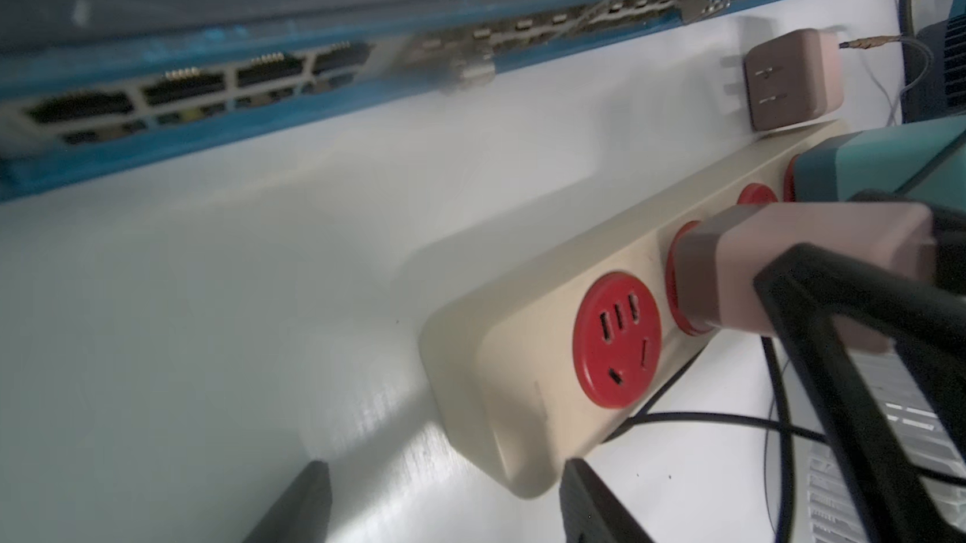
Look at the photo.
Up or down in the image to point at the power strip at (496, 367)?
1: down
2: up
2: up
How far to the side of the end effector does the power strip at (496, 367) lie?
12 mm to the right
Forward distance along the tool axis, fingertips to the power strip at (496, 367)?
9 mm
